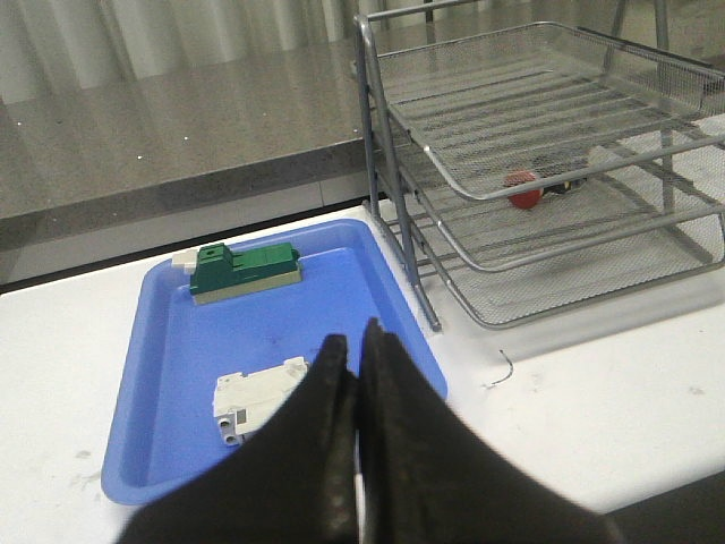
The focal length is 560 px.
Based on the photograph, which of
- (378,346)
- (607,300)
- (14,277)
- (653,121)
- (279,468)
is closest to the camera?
(279,468)

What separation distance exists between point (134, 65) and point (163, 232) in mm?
597

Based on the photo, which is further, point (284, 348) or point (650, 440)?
point (284, 348)

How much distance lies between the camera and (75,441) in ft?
1.540

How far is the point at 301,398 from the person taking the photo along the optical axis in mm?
87

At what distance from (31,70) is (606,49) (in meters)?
1.052

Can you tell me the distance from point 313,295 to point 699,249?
393 mm

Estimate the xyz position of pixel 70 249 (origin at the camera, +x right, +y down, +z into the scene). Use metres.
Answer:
(-0.358, 0.001, 0.690)

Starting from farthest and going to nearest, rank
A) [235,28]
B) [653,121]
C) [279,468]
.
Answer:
[235,28], [653,121], [279,468]

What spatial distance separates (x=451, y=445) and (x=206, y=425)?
42.7 cm

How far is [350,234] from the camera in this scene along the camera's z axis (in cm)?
65.1

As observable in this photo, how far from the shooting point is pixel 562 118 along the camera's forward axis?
52.8cm

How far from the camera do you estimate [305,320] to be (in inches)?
21.93

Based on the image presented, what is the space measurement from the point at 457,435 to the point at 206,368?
0.475m

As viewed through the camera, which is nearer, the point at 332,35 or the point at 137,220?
the point at 137,220

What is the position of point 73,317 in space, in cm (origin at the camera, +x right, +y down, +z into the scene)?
(-32.0, 7.6, 62.2)

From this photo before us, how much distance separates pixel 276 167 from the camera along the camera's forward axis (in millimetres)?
700

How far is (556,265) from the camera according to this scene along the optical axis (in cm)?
56.1

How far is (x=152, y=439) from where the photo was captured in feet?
1.483

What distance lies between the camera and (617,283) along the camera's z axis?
526 millimetres

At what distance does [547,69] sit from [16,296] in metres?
0.682

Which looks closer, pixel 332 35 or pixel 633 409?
pixel 633 409

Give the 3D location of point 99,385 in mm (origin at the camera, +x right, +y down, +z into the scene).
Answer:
(-245, 127, 524)
